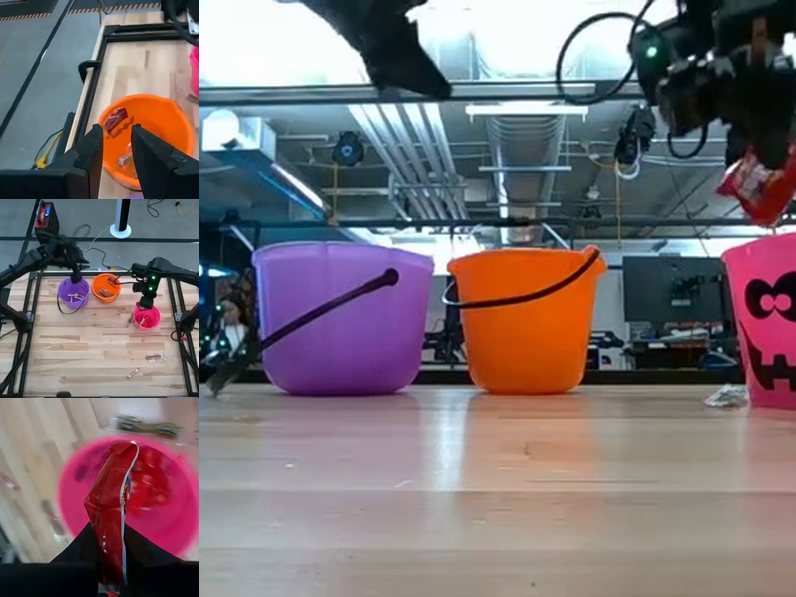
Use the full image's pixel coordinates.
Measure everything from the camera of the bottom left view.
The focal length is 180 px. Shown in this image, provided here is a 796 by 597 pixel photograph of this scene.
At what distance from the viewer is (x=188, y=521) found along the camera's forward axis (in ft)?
0.575

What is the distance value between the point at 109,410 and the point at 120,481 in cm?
21.0

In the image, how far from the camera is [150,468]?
20.7 centimetres

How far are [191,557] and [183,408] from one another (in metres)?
0.228

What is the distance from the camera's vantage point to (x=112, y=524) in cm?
7.8

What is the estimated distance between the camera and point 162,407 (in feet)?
0.766

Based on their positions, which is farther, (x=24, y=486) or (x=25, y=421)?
(x=24, y=486)

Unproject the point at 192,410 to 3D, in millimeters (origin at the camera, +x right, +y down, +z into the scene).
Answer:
(114, -107, 223)

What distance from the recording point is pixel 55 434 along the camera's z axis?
305 millimetres

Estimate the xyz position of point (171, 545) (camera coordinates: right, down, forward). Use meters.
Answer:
(0.074, 0.050, 0.189)

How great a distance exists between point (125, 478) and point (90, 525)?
0.029 m

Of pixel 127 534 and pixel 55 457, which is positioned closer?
pixel 127 534

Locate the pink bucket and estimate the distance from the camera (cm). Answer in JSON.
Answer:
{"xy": [80, 470], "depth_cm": 21.2}

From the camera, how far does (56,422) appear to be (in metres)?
0.296

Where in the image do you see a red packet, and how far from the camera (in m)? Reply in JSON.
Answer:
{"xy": [110, 508], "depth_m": 0.080}

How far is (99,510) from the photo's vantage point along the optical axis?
81mm

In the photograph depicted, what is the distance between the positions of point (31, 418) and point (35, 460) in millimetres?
75

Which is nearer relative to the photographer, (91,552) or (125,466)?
(91,552)

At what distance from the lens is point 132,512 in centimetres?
25.4
